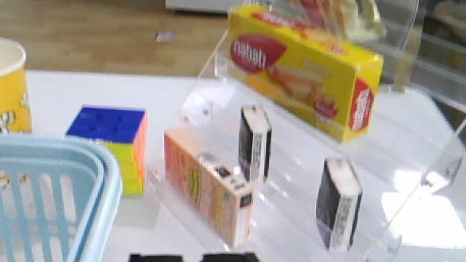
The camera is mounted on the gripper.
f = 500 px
Does the orange carton near x=319, y=75 have a width larger than 20cm? (yes/no)
no
How far does the camera sit from the orange carton near x=319, y=75? Reply in plain English.
Maybe 49.8cm.
